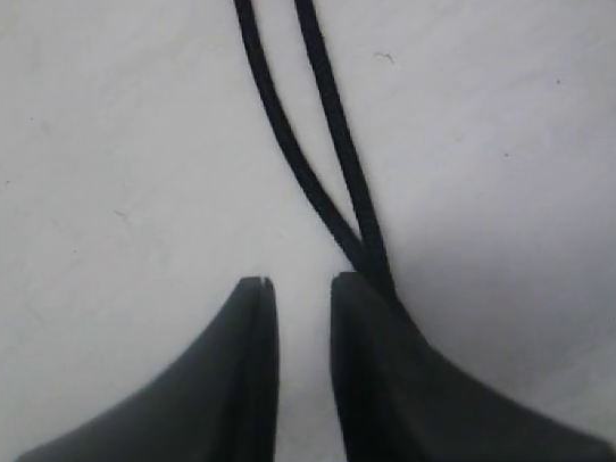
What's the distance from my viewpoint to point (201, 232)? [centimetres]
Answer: 20.9 centimetres
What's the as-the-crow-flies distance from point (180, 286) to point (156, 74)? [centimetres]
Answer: 8.4 centimetres
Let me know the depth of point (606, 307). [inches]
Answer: 6.6 inches
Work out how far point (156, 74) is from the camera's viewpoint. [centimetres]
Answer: 21.9 centimetres
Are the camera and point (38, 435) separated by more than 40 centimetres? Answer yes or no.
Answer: no
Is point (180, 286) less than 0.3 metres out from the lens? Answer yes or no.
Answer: yes
